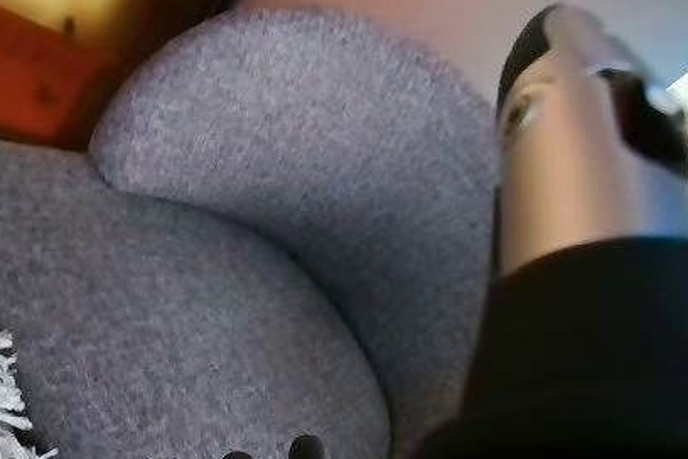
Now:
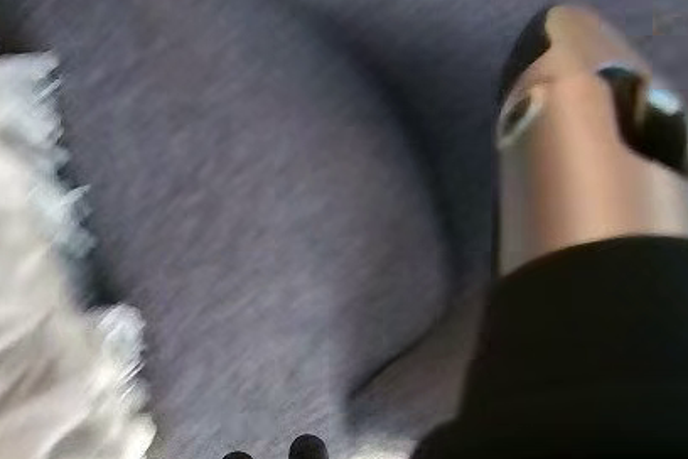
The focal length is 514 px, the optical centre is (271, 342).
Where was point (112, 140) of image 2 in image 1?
[77, 397]
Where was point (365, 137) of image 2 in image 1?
[288, 306]
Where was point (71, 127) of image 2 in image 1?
[35, 393]
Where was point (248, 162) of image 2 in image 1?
[201, 371]
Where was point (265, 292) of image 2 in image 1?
out of view
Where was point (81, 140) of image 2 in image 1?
[48, 404]
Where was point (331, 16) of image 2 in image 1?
[233, 211]
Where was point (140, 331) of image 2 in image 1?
out of view
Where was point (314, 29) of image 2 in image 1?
[223, 227]
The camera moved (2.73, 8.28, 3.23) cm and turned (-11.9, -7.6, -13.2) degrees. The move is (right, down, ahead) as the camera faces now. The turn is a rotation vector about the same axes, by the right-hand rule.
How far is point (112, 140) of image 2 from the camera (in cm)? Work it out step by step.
In image 1: (77, 397)
Lens distortion: small
Without the rotation = (77, 397) rotated by (11.9, 7.6, 13.2) degrees = (155, 254)
Parallax in y = 254 - 140 = 114 px
Pixels from centre = 254 - 342 = -88 px
Depth = (focal length * move down - pixels from centre * move ahead) / parallax = (514 * 8.28 - (-88) * 3.23) / 114 = (4255.92 - (-284.24)) / 114 = 4540.16 / 114 = 39.8 cm
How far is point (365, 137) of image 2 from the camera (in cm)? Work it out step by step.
In image 1: (288, 306)
Lens distortion: small
Without the rotation = (288, 306) rotated by (11.9, 7.6, 13.2) degrees = (379, 208)
Parallax in y = 208 - 137 = 71 px
Pixels from centre = 208 - 342 = -134 px
Depth = (focal length * move down - pixels from centre * move ahead) / parallax = (514 * 8.28 - (-134) * 3.23) / 71 = (4255.92 - (-432.82)) / 71 = 4688.74 / 71 = 66.0 cm
